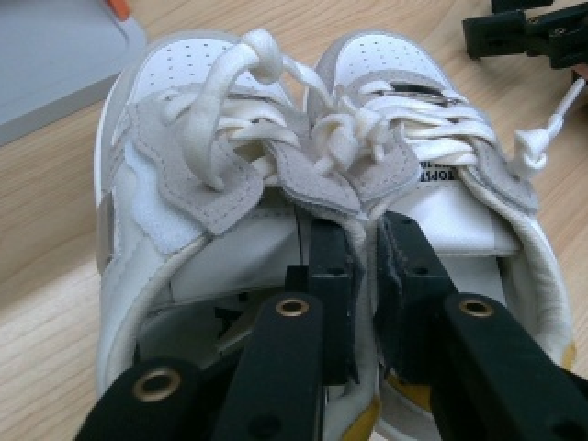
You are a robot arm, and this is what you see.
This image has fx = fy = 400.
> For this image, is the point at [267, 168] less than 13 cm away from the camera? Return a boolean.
True
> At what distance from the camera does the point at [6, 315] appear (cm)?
17.5 cm.
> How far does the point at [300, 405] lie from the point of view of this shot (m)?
0.051 m.
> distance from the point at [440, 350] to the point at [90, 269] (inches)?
6.4 in.
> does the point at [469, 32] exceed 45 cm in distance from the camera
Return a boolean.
False
